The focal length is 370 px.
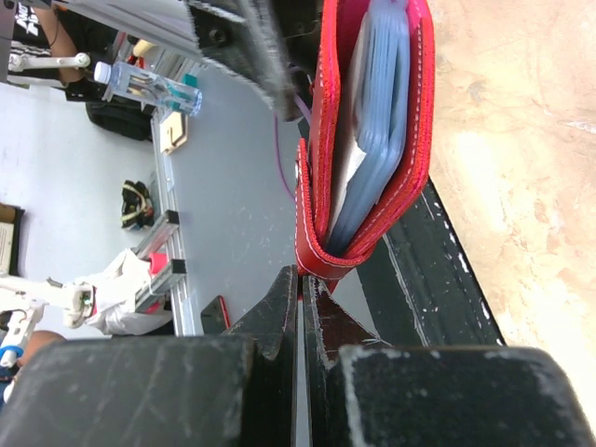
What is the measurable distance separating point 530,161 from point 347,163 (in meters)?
0.255

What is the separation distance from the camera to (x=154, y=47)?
1078 millimetres

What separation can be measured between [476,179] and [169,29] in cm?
58.4

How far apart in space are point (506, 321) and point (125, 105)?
2.882m

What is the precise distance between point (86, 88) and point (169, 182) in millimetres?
1115

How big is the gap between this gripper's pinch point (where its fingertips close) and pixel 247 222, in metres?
0.424

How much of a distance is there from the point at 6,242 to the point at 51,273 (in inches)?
10.75

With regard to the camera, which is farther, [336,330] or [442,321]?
[442,321]

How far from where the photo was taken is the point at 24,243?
2.072m

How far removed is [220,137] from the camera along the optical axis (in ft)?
2.139

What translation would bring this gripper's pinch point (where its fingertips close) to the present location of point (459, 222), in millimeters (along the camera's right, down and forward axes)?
(137, -24, 172)

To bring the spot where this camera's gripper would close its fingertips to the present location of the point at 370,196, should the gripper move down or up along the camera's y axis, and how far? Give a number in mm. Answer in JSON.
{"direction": "up", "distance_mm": 26}

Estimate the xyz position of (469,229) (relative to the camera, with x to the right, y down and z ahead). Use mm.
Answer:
(142, 0, 315)

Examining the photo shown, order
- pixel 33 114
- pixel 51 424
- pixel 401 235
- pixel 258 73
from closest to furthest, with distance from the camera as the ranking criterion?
1. pixel 51 424
2. pixel 258 73
3. pixel 401 235
4. pixel 33 114

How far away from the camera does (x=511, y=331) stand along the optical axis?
11.16 inches

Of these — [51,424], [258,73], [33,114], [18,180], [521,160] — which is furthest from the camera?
[33,114]

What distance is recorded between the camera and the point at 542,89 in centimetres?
28.0

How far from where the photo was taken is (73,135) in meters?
2.533

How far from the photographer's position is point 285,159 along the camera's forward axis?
50.4cm

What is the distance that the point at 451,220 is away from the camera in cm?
32.8

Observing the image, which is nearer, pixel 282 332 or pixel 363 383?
pixel 363 383

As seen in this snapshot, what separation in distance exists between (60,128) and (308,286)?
3.009 meters

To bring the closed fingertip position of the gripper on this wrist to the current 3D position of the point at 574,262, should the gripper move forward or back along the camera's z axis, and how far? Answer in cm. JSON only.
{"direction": "forward", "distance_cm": 10.7}

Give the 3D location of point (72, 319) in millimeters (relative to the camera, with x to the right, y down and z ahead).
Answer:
(-552, 215, 858)

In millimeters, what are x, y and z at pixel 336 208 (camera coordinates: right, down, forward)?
(9, -6, 103)

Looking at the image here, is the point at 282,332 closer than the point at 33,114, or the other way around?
the point at 282,332

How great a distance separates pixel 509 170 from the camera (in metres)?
0.294
